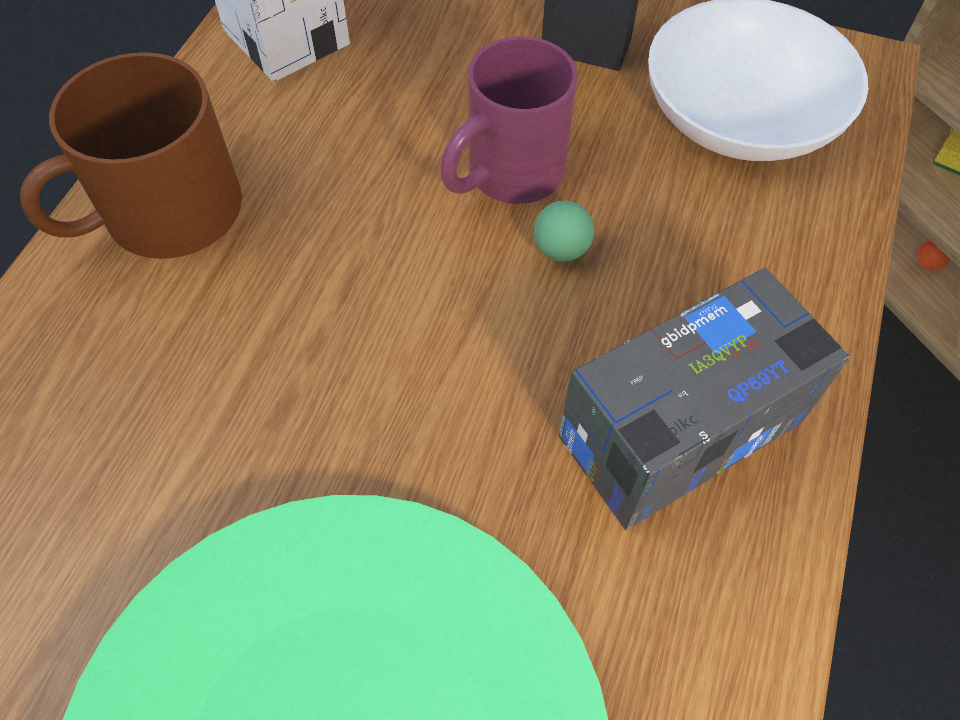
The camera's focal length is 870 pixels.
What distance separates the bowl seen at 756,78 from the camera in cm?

Approximately 64.6 cm.

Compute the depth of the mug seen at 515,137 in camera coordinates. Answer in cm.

Looks like 53.6 cm.

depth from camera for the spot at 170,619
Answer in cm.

I'd say 43.0 cm.

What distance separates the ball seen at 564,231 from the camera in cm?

The camera is 53.4 cm from the ball seen at 564,231.

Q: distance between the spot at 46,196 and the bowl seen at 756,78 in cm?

Around 152.6 cm.

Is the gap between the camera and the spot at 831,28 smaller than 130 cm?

yes

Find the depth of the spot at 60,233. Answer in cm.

Somewhere near 53.6 cm.

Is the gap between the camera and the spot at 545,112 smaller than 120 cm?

yes

